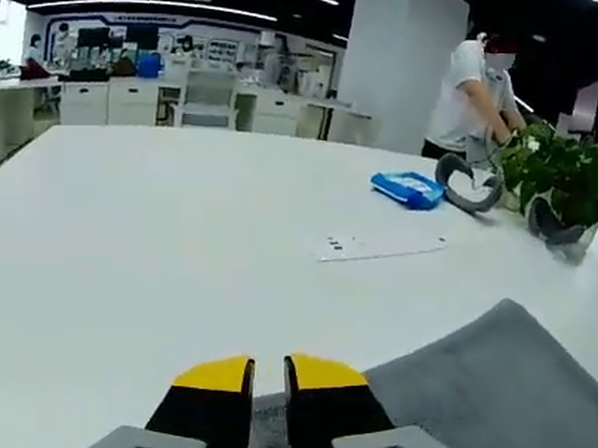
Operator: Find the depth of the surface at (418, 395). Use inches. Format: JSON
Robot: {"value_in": 7.6}
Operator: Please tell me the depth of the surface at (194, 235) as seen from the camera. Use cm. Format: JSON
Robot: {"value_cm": 32.5}
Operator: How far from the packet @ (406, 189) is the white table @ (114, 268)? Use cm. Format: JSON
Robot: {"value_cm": 49.5}
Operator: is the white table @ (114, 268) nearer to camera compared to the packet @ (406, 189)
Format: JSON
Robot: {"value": true}
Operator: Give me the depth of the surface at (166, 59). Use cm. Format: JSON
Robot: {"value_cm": 256.5}
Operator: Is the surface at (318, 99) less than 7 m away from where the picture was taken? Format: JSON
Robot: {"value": true}
